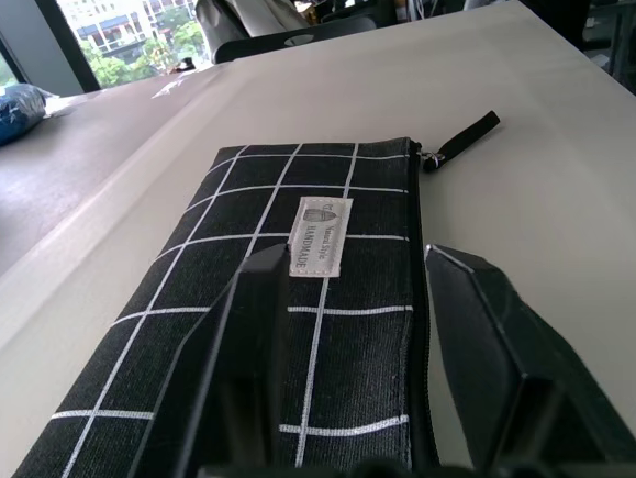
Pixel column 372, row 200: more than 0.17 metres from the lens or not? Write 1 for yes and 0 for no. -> 1
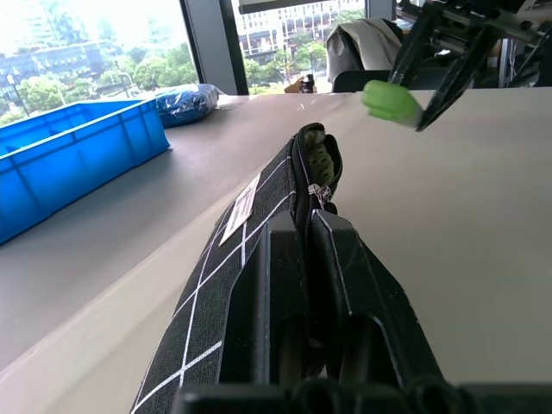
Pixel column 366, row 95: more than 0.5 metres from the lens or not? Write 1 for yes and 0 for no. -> 0
